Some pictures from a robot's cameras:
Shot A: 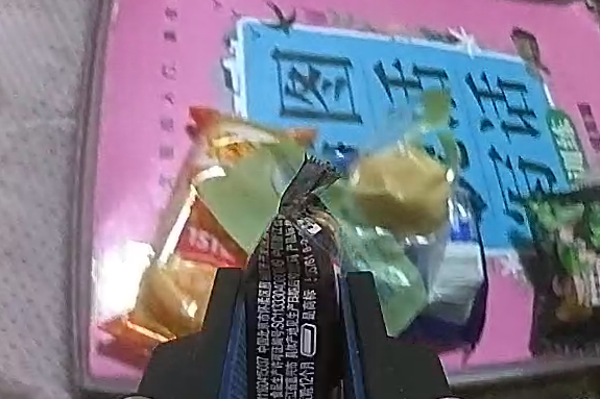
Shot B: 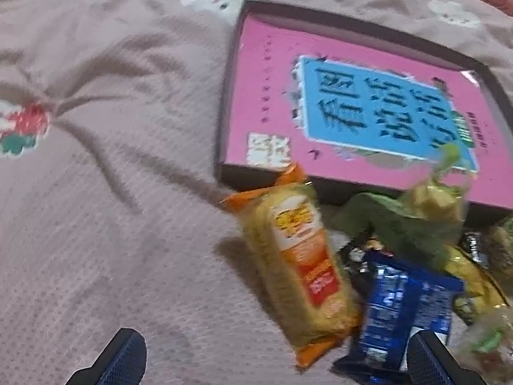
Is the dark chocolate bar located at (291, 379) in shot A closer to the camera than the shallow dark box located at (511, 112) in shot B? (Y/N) Y
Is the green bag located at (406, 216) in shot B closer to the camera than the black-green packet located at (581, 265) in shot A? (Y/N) Y
